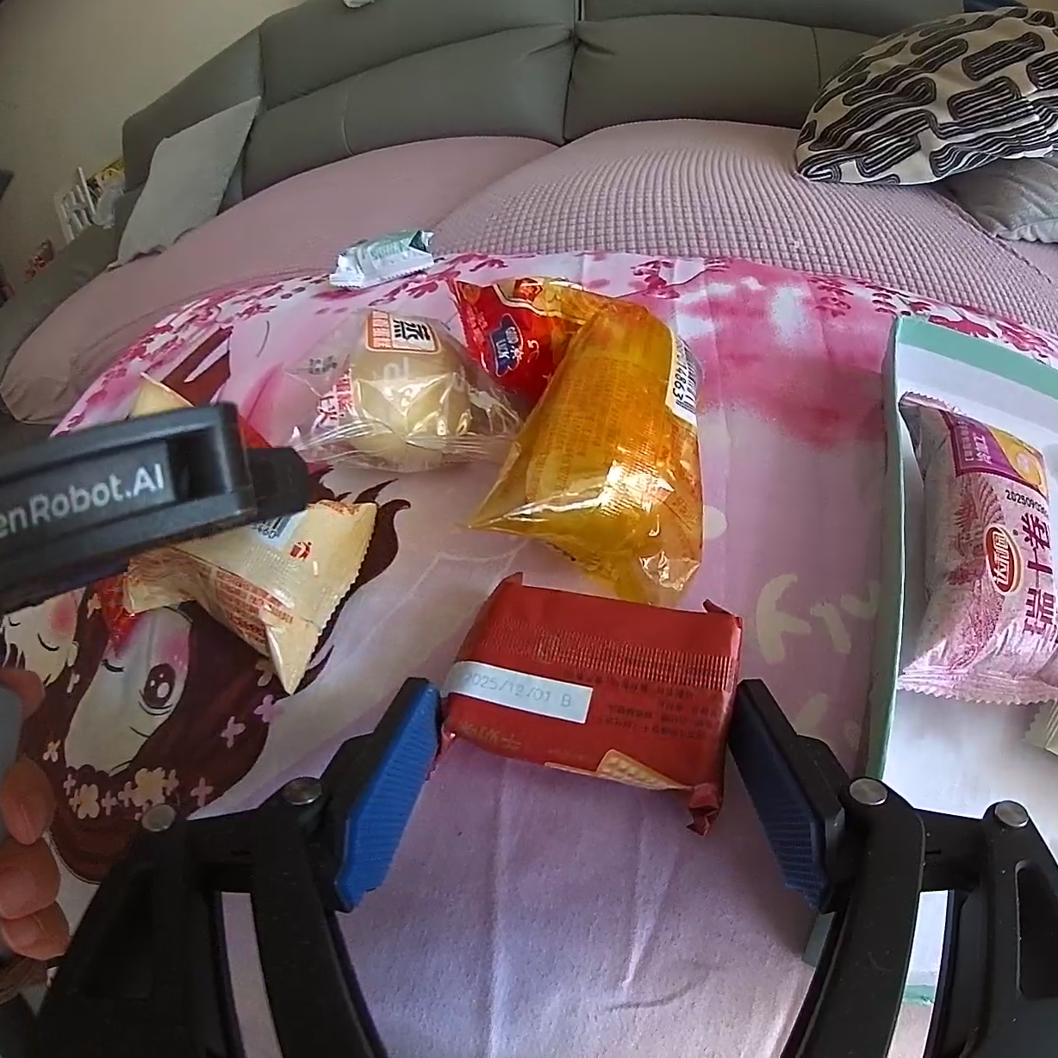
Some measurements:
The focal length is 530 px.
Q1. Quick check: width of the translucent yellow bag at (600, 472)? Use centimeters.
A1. 5.2

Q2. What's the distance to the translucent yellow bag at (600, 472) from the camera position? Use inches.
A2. 4.9

